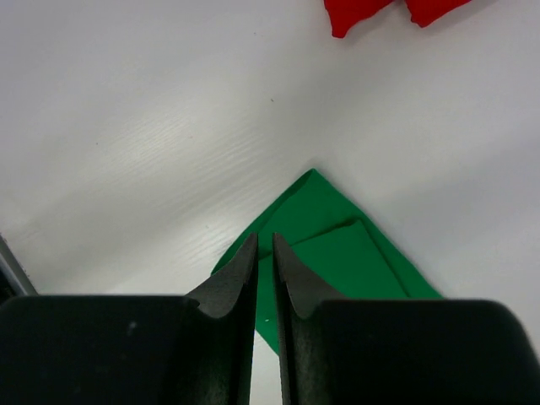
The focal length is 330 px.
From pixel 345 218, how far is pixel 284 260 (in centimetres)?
18.0

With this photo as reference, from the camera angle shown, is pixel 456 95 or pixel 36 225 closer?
pixel 456 95

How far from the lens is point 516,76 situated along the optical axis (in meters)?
0.257

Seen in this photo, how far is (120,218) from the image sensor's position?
304 millimetres

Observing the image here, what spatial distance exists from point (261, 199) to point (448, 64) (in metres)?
0.186

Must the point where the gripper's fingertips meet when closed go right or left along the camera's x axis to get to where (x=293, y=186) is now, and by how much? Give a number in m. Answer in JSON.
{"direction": "right", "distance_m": 0.022}

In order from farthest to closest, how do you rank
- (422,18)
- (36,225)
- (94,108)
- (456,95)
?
(36,225) → (94,108) → (456,95) → (422,18)

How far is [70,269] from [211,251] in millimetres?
142

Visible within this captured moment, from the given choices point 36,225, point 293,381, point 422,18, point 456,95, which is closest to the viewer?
point 293,381

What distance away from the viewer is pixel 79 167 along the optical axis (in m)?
0.300

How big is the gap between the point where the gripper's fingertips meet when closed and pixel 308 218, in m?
0.138

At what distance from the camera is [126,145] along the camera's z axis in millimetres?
293

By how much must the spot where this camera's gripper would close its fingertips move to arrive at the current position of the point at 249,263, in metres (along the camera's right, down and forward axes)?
(-0.004, 0.001, -0.041)

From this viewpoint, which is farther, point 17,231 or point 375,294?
point 17,231

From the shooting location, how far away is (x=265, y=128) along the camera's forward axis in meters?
0.280

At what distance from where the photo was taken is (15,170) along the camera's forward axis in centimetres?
30.6

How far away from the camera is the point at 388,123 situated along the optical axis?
27.1cm

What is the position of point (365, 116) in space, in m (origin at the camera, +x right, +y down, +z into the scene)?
(0.078, -0.072, 0.271)

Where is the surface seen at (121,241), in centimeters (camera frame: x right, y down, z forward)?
(-13.9, 3.5, 30.8)

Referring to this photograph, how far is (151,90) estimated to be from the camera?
284 mm

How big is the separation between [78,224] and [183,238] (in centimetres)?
10.2

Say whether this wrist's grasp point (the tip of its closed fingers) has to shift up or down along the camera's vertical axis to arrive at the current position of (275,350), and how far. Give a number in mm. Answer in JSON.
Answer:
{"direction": "down", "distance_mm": 119}

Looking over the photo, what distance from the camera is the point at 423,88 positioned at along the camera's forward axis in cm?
26.4

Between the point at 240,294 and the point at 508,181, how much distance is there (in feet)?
0.911

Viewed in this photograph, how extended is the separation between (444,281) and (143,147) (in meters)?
0.288

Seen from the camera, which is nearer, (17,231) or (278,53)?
(278,53)

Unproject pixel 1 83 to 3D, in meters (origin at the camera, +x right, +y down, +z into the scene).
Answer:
(-0.242, -0.109, 0.294)
